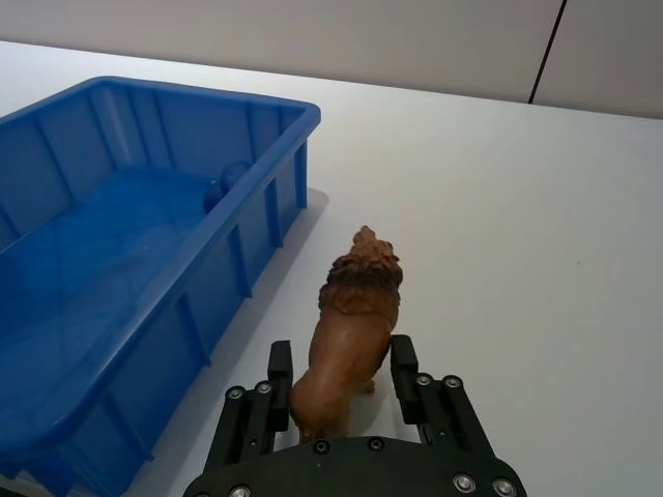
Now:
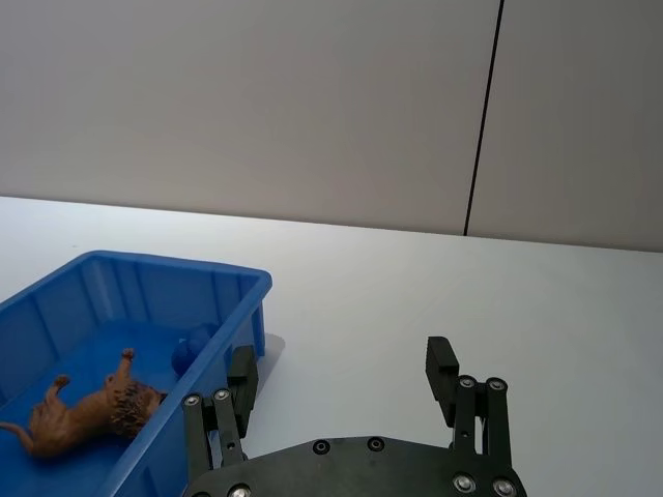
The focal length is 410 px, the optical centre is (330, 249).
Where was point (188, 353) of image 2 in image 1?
[221, 191]
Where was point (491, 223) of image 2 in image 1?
[565, 90]
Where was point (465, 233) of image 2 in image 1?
[531, 100]
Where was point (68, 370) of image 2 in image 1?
[85, 211]
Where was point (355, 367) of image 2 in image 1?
[411, 227]
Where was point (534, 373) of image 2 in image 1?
[621, 246]
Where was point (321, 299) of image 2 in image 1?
[368, 158]
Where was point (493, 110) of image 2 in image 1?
out of view
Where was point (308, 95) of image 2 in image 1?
out of view
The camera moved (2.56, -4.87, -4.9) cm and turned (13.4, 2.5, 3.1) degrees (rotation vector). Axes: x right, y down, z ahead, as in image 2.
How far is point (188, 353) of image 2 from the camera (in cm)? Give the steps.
In image 1: (221, 191)
Lens distortion: small
With the camera's turn undone = (221, 191) rotated by (-13.4, -2.5, -3.1) degrees = (202, 294)
Disparity in y = 294 - 353 = -59 px
Pixels from centre = 294 - 249 = 45 px
Depth = (focal length * move down - pixels from centre * move ahead) / disparity = (410 * (-4.87) - 45 * (-4.9)) / (-59) = (-1996.7 - (-220.5)) / (-59) = -1776.2 / (-59) = 30.1 cm
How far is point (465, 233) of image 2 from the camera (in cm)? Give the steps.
In image 1: (531, 100)
Lens distortion: small
With the camera's turn undone = (531, 100) rotated by (-13.4, -2.5, -3.1) degrees = (494, 194)
Disparity in y = 194 - 233 = -39 px
Pixels from centre = 194 - 249 = -55 px
Depth = (focal length * move down - pixels from centre * move ahead) / disparity = (410 * (-4.87) - (-55) * (-4.9)) / (-39) = (-1996.7 - 269.5) / (-39) = -2266.2 / (-39) = 58.1 cm
